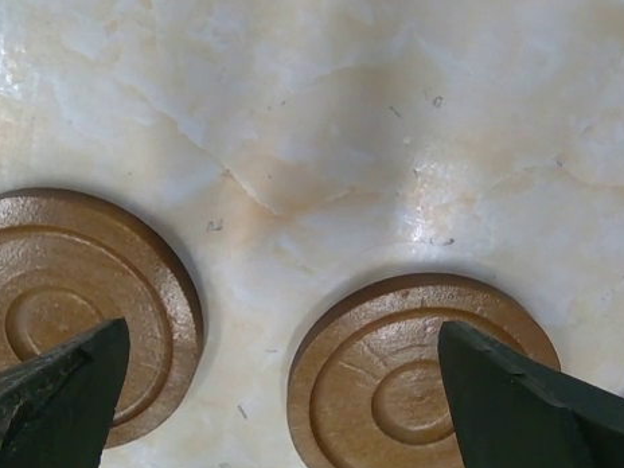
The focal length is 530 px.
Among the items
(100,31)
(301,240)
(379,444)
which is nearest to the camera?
(100,31)

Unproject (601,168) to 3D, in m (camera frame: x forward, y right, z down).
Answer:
(0.189, 0.103, -0.023)

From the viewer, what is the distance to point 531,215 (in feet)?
0.638

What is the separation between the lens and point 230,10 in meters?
0.169

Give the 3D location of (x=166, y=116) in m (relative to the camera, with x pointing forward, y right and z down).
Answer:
(0.179, -0.050, -0.040)

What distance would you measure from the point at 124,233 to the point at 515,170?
0.140 metres

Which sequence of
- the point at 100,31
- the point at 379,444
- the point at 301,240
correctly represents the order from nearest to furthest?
the point at 100,31 < the point at 301,240 < the point at 379,444

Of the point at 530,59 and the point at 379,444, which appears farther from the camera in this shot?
the point at 379,444

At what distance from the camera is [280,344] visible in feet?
0.688

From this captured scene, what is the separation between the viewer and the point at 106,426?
0.424ft

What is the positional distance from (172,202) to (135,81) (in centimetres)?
4.3

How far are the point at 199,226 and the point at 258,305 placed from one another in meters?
0.039

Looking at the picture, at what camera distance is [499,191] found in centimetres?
19.1

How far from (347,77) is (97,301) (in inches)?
4.78

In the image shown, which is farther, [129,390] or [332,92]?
[129,390]

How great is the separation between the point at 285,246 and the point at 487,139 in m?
0.081

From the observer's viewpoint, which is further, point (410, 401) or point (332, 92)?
point (410, 401)

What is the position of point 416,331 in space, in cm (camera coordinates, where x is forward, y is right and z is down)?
(20.0, 3.9, 3.7)

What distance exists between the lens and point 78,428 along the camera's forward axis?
111mm

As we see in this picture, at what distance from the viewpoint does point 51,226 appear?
18.2cm

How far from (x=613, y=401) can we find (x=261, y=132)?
133 millimetres

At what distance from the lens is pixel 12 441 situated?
0.277 ft

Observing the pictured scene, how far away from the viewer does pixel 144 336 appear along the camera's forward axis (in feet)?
0.647
